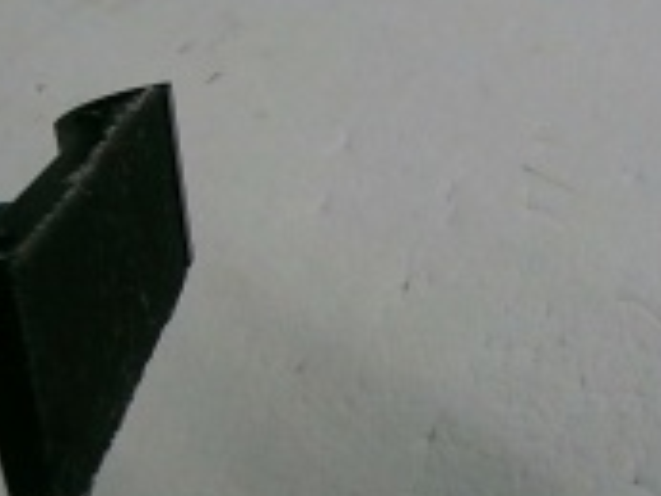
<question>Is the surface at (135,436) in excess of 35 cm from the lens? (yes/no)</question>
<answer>No</answer>
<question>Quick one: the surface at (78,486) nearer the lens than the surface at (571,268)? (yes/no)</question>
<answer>Yes</answer>
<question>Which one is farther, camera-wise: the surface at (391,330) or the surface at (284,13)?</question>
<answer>surface at (284,13)</answer>
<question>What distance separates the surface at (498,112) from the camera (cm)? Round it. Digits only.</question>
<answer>20</answer>
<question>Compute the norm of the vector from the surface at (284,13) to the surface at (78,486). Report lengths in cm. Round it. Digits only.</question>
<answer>17</answer>
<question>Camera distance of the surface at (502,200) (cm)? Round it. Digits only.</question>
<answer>19</answer>
